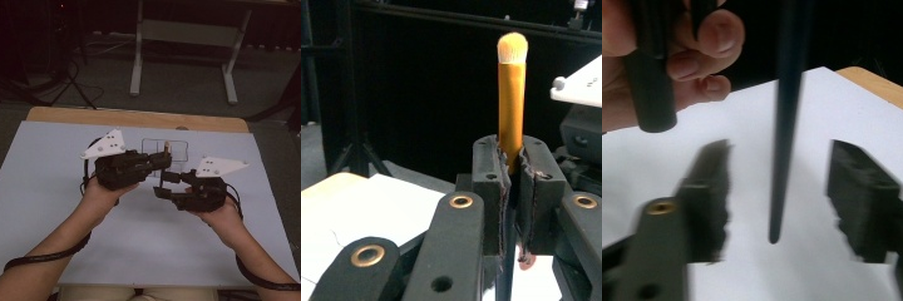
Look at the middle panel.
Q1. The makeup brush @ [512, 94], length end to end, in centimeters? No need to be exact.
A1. 5 centimetres.

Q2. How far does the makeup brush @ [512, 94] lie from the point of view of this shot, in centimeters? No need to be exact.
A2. 9 centimetres.

